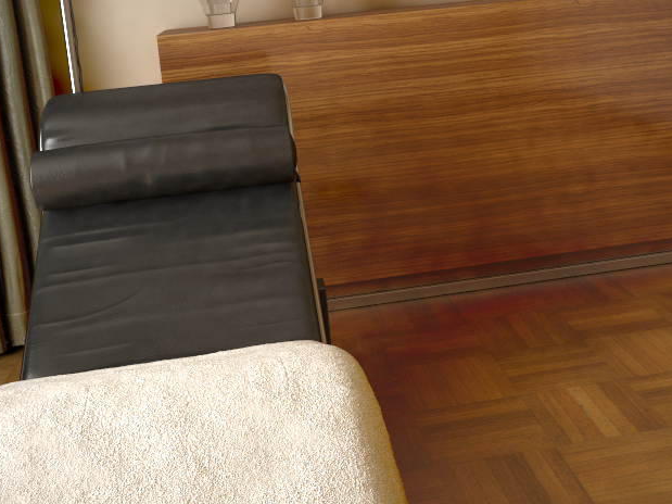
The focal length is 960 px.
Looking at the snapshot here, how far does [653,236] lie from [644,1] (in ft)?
2.48

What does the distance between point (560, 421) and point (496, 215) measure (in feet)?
3.11

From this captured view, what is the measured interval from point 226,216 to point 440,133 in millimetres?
995

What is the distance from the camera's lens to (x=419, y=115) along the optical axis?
114 inches

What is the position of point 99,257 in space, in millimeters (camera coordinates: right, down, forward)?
(-496, 9, 2070)

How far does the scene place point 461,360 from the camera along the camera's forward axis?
101 inches

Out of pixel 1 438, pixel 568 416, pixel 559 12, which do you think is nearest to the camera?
pixel 1 438

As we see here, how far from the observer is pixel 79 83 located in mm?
2504

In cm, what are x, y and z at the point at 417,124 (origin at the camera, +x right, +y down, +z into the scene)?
(25, -39, 290)

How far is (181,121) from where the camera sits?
2.23m

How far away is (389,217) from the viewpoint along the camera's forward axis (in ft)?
9.73

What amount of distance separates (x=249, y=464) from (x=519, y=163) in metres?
2.00

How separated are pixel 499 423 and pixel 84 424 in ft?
3.95

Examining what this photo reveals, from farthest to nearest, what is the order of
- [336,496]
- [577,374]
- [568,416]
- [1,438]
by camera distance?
[577,374] > [568,416] > [1,438] > [336,496]

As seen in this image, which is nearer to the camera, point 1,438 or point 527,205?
point 1,438

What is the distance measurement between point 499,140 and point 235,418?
191 cm

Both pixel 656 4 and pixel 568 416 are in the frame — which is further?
pixel 656 4

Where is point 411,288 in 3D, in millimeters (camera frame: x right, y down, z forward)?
(239, 112, 3053)

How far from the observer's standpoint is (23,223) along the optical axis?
298 centimetres

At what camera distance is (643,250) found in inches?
123

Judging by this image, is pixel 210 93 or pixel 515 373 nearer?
pixel 210 93

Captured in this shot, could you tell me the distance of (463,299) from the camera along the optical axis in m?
3.01

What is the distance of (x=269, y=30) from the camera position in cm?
277
